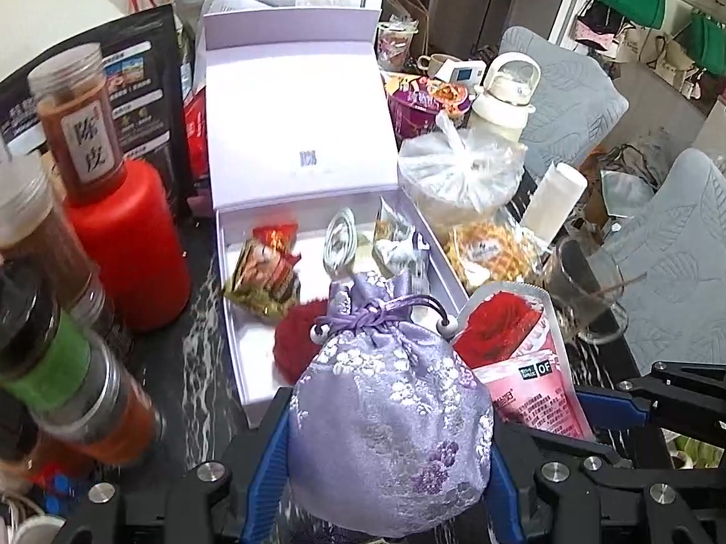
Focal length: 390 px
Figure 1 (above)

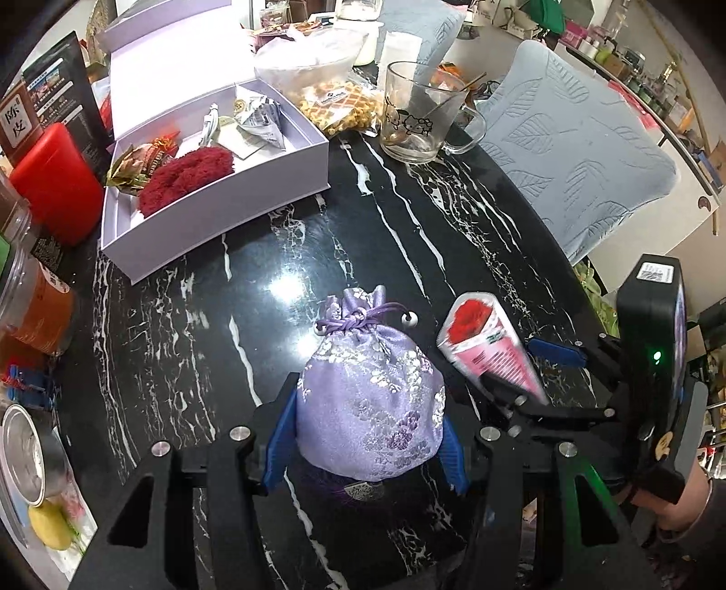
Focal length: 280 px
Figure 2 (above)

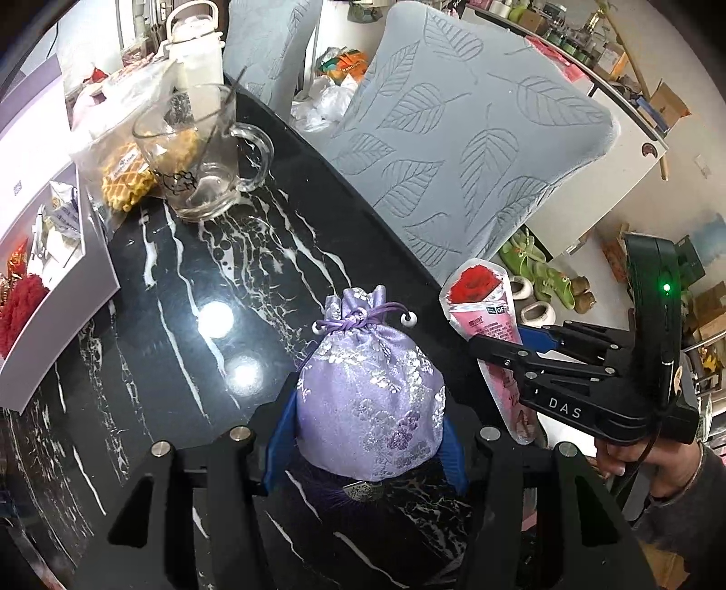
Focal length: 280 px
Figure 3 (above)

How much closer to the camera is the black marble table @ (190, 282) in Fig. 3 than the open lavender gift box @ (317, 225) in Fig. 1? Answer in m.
0.250
